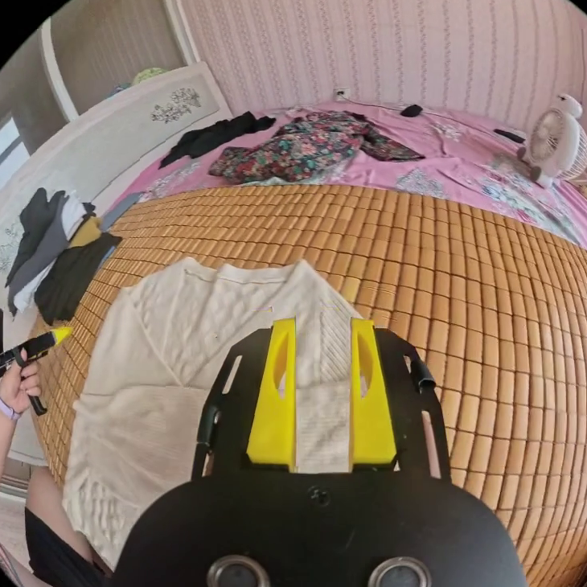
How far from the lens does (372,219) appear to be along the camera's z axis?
0.351 meters

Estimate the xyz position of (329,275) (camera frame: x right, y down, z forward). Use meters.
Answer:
(0.048, -0.025, 0.305)

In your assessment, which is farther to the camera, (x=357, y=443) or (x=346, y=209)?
(x=346, y=209)

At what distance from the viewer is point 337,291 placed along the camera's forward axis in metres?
0.285

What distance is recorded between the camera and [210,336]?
292 millimetres

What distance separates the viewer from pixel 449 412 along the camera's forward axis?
16.8 centimetres

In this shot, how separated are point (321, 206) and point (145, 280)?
0.359 meters

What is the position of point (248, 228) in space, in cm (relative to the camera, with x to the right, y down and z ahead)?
(-8.7, -12.3, 42.0)

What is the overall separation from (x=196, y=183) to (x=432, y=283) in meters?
0.728

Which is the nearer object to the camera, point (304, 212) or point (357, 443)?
point (357, 443)

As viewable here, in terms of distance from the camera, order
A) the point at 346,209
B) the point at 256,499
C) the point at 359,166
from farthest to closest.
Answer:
the point at 359,166 > the point at 346,209 > the point at 256,499

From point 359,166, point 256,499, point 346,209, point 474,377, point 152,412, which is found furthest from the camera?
point 359,166

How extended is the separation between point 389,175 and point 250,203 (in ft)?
1.012

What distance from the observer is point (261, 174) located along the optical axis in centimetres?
52.2

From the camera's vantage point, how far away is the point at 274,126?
0.898 metres

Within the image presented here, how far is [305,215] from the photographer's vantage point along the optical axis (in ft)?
1.301

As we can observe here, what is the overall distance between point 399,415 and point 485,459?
20.4 centimetres

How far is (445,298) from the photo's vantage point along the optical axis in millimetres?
239

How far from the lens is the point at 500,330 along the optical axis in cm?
19.6

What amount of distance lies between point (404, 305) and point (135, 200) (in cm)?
106.2

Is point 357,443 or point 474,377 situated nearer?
point 357,443

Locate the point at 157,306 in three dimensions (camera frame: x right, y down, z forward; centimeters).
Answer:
(-23.3, 1.7, 34.9)

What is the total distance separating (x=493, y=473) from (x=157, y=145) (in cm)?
167.2
